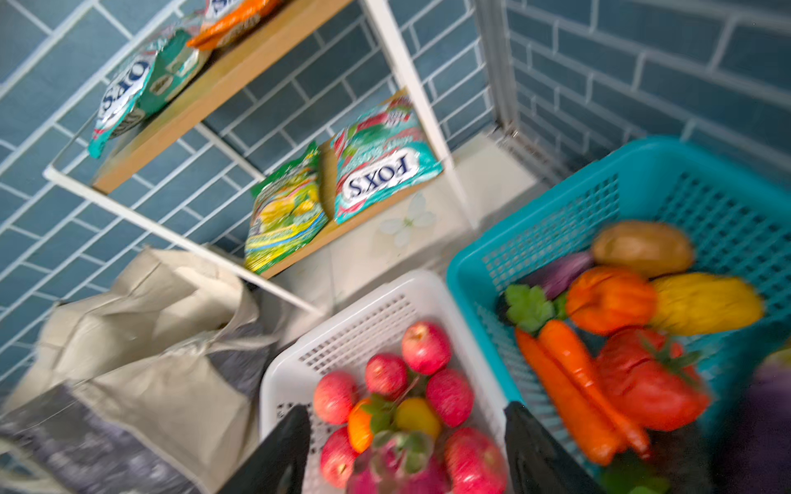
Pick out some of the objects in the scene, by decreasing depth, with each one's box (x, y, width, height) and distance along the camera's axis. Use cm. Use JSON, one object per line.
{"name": "white plastic basket", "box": [260, 270, 247, 224], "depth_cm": 36.5}
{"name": "yellow candy bag", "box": [245, 142, 83, 132], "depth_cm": 36.3}
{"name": "red apple", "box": [313, 371, 46, 54], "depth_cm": 35.2}
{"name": "red apple", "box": [365, 353, 43, 47], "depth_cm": 34.8}
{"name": "red apple", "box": [402, 322, 50, 53], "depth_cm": 33.4}
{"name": "teal candy bag", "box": [331, 96, 111, 128], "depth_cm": 32.2}
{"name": "red apple", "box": [320, 427, 38, 62], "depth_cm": 32.1}
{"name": "teal plastic basket", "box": [447, 137, 344, 336], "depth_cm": 31.2}
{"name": "beige canvas bag", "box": [0, 250, 278, 244], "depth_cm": 31.1}
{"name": "red apple", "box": [426, 369, 49, 59], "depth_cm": 30.0}
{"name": "orange carrot", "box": [538, 320, 112, 135], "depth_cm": 29.9}
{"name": "brown potato", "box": [592, 221, 103, 57], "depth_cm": 27.7}
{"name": "orange pumpkin", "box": [566, 266, 92, 70], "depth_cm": 26.9}
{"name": "red apple", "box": [445, 428, 63, 66], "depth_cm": 26.0}
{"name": "orange carrot", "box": [515, 329, 110, 137], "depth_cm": 25.0}
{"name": "teal candy bag", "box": [88, 13, 123, 146], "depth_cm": 23.1}
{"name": "yellow candy bag", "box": [188, 0, 93, 51], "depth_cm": 21.9}
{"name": "red tomato", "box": [597, 327, 114, 104], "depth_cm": 21.9}

